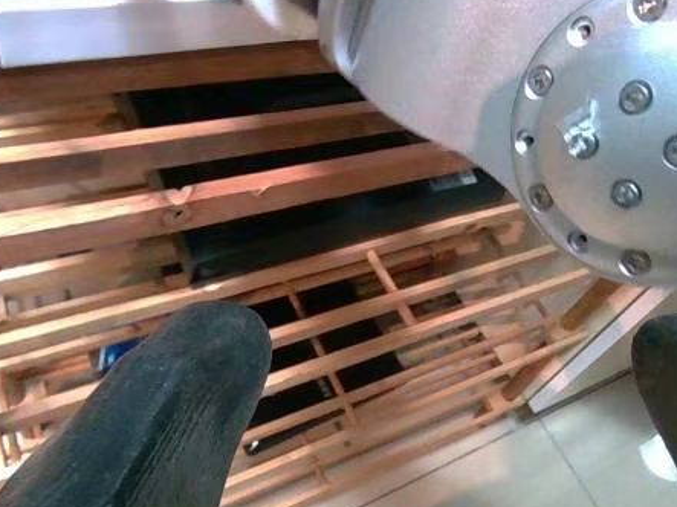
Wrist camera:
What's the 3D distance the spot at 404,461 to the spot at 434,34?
75.0 centimetres.
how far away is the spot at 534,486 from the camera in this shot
81.6 centimetres.
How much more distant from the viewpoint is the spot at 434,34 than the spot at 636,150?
2.4 centimetres.
